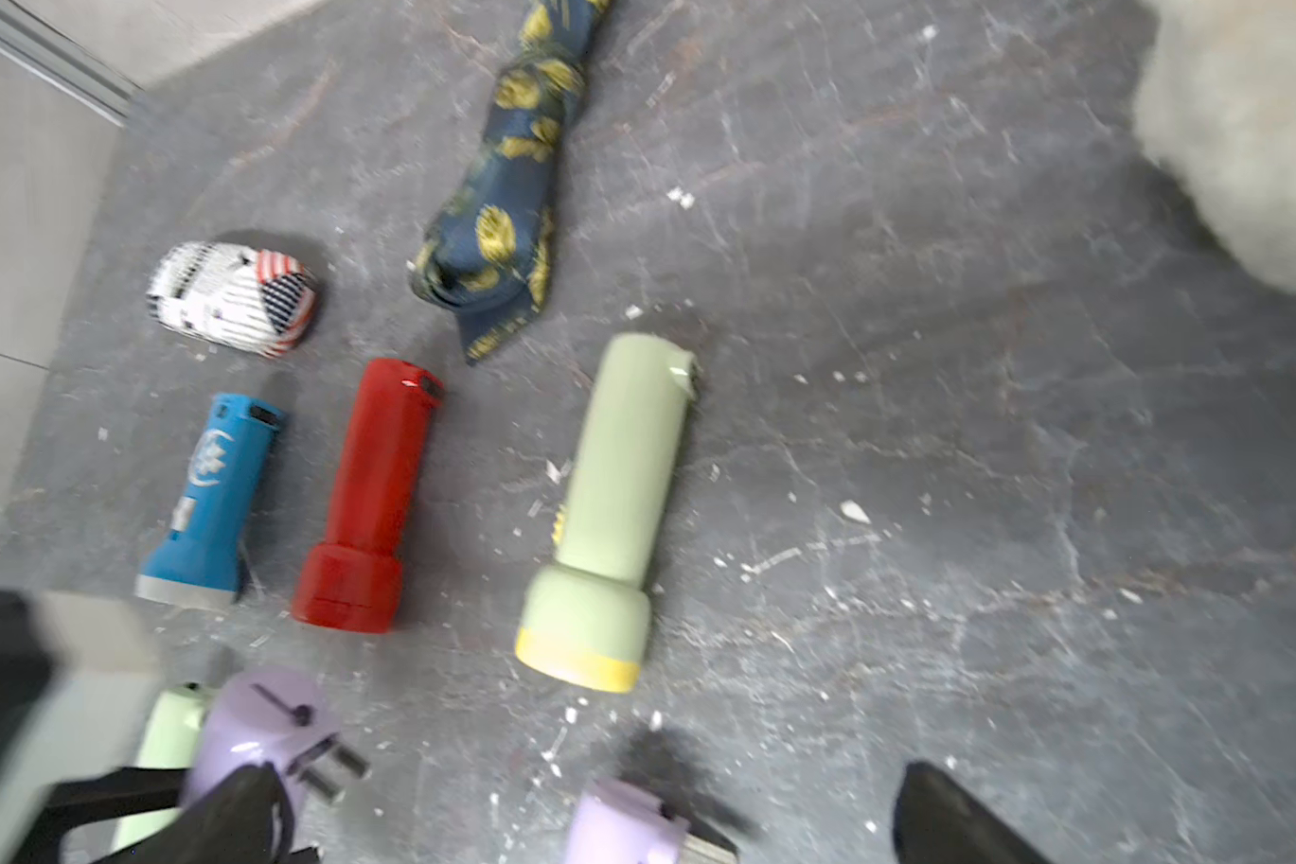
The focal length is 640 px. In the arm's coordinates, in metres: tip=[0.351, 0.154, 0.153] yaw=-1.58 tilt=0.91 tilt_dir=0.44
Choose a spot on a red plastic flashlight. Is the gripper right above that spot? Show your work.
Red plastic flashlight: at (348, 590)
Going straight down, the gripper lands at: (800, 725)
Error right in the picture ≈ -0.183 m
Error up in the picture ≈ 0.045 m
Picture right, in the arm's axes = (cos(yaw), sin(yaw)) = (cos(-1.58), sin(-1.58)) = (-0.009, -1.000)
Picture up, in the arm's axes = (-sin(yaw), cos(yaw)) = (1.000, -0.009)
Move = error right × picture right + error up × picture up = -0.183 × (-0.009, -1.000) + 0.045 × (1.000, -0.009) = (0.047, 0.183) m
Goal = tip + move = (0.351, 0.154) + (0.047, 0.183) = (0.398, 0.337) m
Length of the move = √(0.047² + 0.183²) = 0.189 m
Lined up (within 0.02 m)? 0.189 ≥ 0.02, so no
